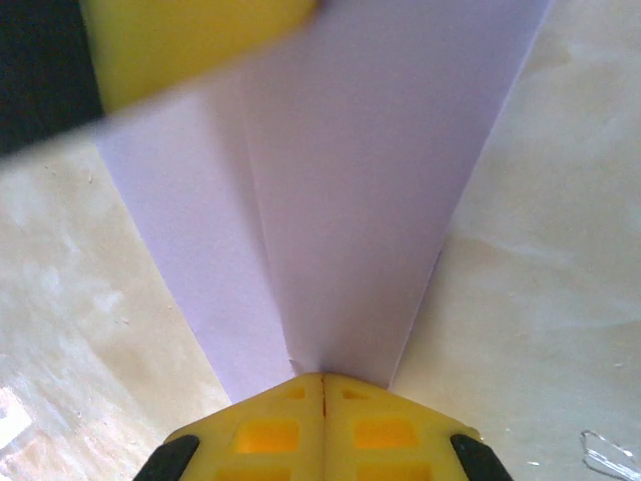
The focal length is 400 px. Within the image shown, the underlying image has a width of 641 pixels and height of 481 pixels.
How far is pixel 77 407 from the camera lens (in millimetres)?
156

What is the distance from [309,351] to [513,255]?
0.160ft

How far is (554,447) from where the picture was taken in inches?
2.84

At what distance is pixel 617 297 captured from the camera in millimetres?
60

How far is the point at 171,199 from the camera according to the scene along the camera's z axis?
97mm

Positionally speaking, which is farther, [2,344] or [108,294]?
[2,344]

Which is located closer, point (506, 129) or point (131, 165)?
point (506, 129)

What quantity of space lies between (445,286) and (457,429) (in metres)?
0.024

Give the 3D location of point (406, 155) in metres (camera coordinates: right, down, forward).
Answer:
(0.015, -0.015, 0.067)

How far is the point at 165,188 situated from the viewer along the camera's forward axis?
97mm

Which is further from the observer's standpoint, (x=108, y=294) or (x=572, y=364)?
(x=108, y=294)

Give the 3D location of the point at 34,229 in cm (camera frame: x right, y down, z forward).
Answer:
(-9.6, -0.5, 13.0)

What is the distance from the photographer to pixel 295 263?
8.5 cm

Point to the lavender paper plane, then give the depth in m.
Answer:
(341, 200), 0.076 m

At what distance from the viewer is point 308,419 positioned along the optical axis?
69mm

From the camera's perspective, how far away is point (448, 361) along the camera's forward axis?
76mm

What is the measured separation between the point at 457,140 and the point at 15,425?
240 mm
